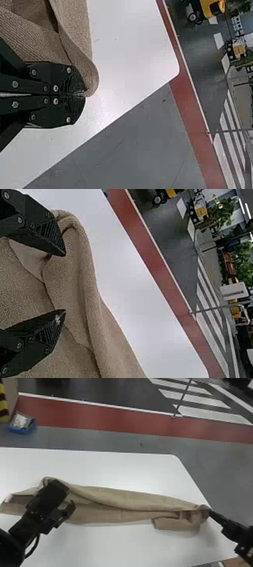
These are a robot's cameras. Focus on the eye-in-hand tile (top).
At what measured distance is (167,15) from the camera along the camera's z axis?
112.18 inches

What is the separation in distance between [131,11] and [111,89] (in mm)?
225

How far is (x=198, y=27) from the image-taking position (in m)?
4.356

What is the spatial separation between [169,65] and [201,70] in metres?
3.548

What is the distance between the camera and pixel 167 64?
0.499 metres

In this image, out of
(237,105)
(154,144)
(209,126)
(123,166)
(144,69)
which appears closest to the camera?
(144,69)

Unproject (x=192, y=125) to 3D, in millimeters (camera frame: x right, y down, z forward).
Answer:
(1048, 496, 2630)

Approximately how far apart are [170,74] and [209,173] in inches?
114.43

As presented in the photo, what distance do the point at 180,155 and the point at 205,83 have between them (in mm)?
2180

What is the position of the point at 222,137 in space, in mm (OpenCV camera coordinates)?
(2259, 1016, 3823)

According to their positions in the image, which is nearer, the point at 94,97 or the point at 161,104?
the point at 94,97

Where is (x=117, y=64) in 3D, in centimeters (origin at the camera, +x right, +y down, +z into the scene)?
(-1.7, -5.8, 33.8)

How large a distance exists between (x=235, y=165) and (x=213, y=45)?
3773 mm

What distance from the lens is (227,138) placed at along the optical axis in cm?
414.2

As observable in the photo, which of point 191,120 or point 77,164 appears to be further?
point 191,120

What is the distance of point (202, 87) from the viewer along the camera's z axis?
3487mm

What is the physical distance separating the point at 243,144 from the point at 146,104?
5831mm

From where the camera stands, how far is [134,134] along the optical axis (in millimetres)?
1543

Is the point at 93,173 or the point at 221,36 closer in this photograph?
the point at 93,173

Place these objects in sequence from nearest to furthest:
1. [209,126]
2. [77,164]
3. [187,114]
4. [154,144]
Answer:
[77,164] → [154,144] → [187,114] → [209,126]

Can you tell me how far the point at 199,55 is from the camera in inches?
152.29

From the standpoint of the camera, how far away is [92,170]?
3.795ft

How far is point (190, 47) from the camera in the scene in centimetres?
349.3
